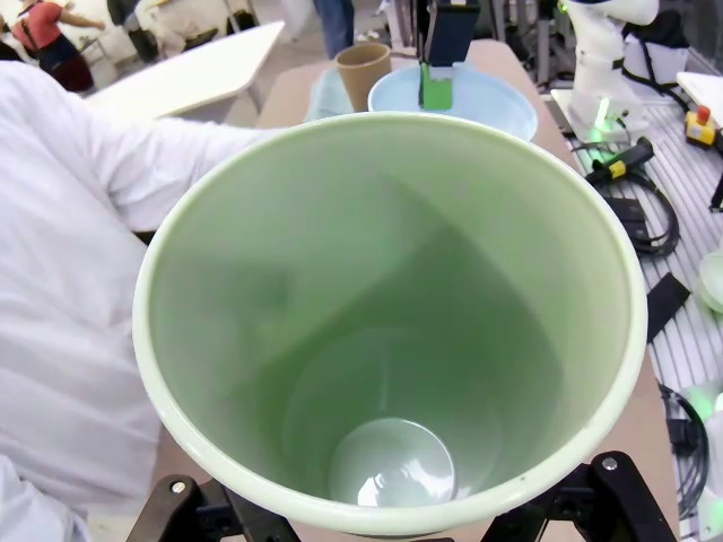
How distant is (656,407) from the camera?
0.359 m

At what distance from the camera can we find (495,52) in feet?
2.746

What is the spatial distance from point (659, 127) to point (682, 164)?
0.155 meters

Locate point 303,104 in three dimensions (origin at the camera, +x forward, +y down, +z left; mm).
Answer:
(826, -416, 142)

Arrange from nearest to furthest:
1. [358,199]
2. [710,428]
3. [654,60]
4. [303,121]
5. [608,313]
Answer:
[608,313]
[358,199]
[710,428]
[303,121]
[654,60]

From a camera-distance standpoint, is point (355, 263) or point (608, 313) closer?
point (608, 313)

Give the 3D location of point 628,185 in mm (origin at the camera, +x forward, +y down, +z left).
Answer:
(721, -228, -549)

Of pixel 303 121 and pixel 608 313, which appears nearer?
pixel 608 313

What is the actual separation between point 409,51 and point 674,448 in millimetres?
1011

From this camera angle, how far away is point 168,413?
0.070 metres

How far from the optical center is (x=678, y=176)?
0.716 meters

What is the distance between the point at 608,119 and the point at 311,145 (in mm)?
951

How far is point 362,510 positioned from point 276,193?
94 millimetres

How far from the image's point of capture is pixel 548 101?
3.016 ft

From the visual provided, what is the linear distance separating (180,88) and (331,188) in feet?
4.284

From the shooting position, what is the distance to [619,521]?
0.237ft

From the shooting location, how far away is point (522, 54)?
2.166 meters

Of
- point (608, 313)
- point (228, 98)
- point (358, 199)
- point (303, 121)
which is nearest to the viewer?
point (608, 313)

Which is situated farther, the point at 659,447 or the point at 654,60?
the point at 654,60

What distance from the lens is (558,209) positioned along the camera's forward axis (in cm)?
10.2

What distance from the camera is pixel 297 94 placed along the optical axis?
86.3 cm

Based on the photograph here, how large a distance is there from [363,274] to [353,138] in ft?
0.173

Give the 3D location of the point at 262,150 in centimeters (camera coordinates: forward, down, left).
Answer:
(11.2, -4.2, 3.1)
